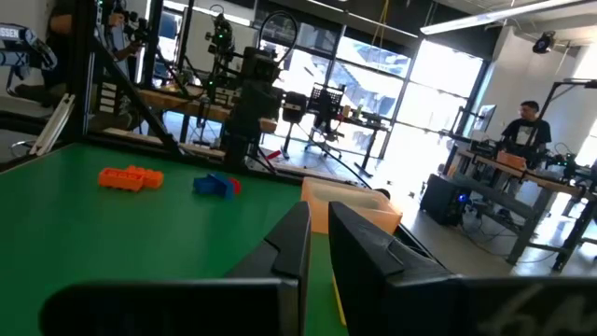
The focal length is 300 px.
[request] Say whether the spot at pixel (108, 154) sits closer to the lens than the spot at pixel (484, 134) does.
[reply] yes
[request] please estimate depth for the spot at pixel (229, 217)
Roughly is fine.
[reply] 52 centimetres
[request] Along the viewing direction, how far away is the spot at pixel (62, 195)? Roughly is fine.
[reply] 45 centimetres
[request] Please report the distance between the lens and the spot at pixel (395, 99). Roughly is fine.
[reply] 485 centimetres
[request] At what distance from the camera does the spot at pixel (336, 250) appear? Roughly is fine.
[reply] 9 centimetres
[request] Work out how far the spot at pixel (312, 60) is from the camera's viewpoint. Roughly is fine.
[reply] 465 centimetres
